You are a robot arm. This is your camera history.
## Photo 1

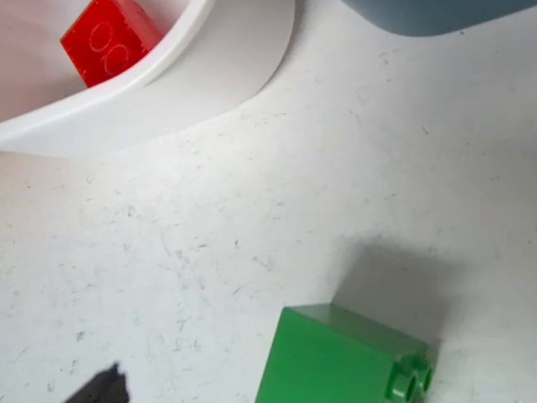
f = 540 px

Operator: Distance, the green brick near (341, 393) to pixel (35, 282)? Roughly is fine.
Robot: about 174mm
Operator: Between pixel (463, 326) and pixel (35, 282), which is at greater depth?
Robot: pixel (35, 282)
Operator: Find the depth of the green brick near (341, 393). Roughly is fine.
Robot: about 164mm
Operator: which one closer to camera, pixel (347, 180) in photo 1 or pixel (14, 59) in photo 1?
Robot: pixel (347, 180) in photo 1
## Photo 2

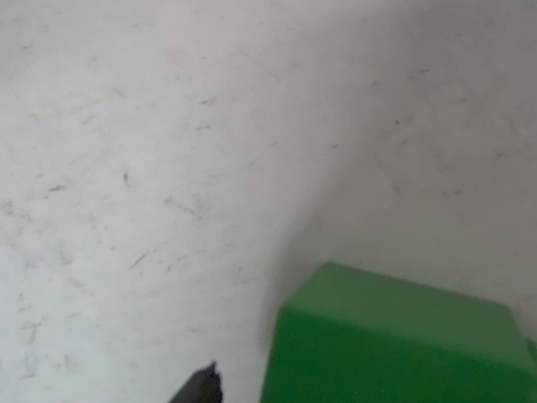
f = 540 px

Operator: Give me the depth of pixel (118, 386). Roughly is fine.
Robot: about 133mm
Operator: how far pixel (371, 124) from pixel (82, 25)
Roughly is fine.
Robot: about 68mm
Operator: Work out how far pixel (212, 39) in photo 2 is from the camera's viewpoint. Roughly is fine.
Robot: about 121mm
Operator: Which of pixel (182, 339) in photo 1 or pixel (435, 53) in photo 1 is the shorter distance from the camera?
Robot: pixel (435, 53) in photo 1
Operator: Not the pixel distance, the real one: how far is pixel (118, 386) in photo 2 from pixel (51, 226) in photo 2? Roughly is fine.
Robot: about 35mm
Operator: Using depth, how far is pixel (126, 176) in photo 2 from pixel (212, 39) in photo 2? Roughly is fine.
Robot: about 33mm
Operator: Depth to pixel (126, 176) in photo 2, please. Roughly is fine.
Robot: about 129mm
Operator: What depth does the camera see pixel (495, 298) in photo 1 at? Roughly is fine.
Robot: about 171mm
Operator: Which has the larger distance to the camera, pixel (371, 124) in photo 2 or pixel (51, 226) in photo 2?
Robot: pixel (51, 226) in photo 2
